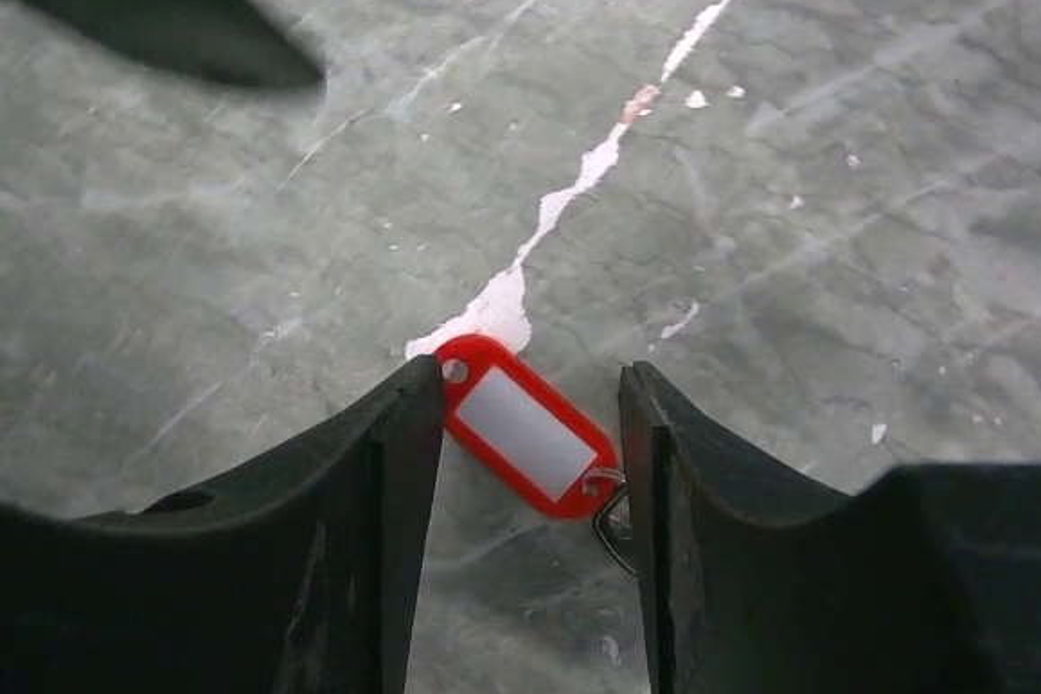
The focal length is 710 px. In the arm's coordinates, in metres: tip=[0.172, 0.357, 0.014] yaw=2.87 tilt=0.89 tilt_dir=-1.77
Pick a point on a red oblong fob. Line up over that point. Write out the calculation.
Red oblong fob: at (507, 416)
Going straight down, the gripper lands at: (547, 367)
Error right in the picture ≈ -0.008 m
Error up in the picture ≈ -0.011 m
Picture right, in the arm's axes = (cos(yaw), sin(yaw)) = (cos(2.87), sin(2.87)) = (-0.963, 0.268)
Picture up, in the arm's axes = (-sin(yaw), cos(yaw)) = (-0.268, -0.963)
Move = error right × picture right + error up × picture up = -0.008 × (-0.963, 0.268) + (-0.011) × (-0.268, -0.963) = (0.011, 0.008) m
Goal = tip + move = (0.172, 0.357) + (0.011, 0.008) = (0.183, 0.365) m
Length of the move = √(0.011² + 0.008²) = 0.014 m
Already lined up (within 0.02 m)? 0.014 < 0.02, so yes
